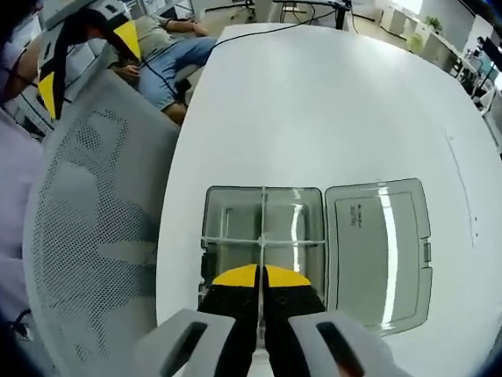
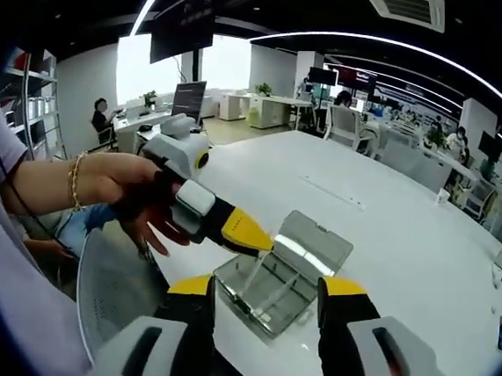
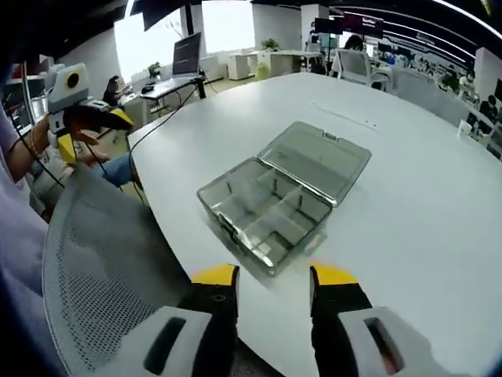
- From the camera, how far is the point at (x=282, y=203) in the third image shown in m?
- Approximately 0.23m.
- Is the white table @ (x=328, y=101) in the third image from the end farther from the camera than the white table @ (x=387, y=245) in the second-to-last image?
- Nope.
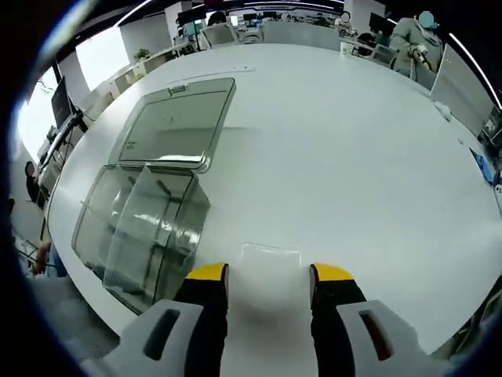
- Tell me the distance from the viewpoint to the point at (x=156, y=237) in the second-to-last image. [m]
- Approximately 0.30m.
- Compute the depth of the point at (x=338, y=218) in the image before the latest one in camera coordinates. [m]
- Approximately 0.26m.
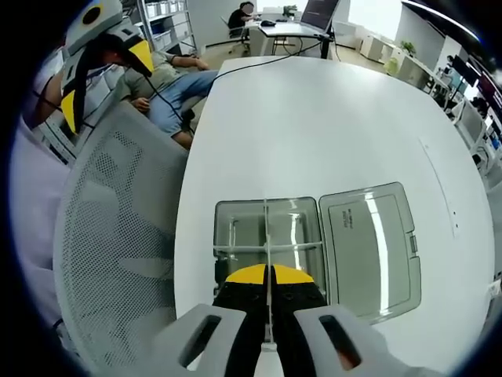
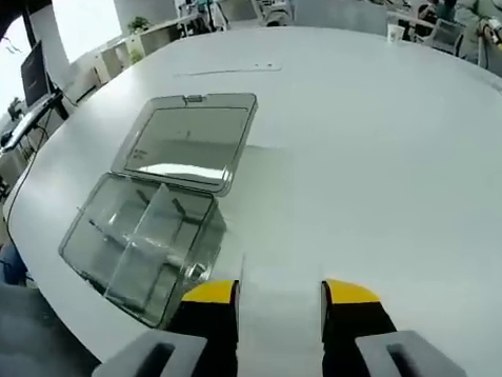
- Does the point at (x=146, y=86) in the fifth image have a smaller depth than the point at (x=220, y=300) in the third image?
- Nope.
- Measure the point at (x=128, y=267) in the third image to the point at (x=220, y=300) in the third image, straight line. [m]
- Approximately 0.21m.
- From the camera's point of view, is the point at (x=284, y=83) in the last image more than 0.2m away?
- Yep.
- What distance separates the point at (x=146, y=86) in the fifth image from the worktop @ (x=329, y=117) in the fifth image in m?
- Approximately 1.15m.
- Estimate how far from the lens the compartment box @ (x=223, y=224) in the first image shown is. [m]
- Approximately 0.22m.
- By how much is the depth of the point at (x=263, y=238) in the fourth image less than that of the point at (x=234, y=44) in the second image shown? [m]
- 4.00m.
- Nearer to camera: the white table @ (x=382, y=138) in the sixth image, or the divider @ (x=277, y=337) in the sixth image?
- The divider.
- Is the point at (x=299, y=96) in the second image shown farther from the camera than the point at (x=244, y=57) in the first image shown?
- Yep.
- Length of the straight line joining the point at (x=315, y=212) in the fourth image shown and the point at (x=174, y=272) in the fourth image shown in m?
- Approximately 0.13m.
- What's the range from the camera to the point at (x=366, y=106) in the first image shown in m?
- Approximately 0.27m.
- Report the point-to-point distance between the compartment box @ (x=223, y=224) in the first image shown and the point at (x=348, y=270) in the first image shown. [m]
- Approximately 0.15m.
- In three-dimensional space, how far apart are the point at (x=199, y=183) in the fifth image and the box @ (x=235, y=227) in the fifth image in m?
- Approximately 0.10m.
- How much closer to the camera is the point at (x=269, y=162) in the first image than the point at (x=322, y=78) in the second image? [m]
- 3.04m.
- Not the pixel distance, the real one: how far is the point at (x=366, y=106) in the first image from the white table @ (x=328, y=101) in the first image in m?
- Approximately 0.08m.
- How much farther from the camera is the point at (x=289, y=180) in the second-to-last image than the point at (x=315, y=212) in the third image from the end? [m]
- 0.10m.
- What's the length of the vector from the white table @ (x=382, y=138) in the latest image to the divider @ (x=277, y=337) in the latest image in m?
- Approximately 0.27m.
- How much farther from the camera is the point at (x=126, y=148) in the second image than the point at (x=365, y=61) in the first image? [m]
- 1.66m.
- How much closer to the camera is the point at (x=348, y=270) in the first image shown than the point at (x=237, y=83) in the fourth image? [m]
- 0.16m.
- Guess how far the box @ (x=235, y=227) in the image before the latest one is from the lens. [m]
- Approximately 0.22m.
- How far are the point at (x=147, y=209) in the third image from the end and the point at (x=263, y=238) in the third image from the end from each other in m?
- Approximately 0.11m.
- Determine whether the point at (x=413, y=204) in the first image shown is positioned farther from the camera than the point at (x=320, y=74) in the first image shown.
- Nope.
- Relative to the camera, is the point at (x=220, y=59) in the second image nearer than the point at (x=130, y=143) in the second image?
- Nope.
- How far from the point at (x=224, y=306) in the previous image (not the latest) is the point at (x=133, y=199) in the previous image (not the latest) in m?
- Approximately 0.23m.
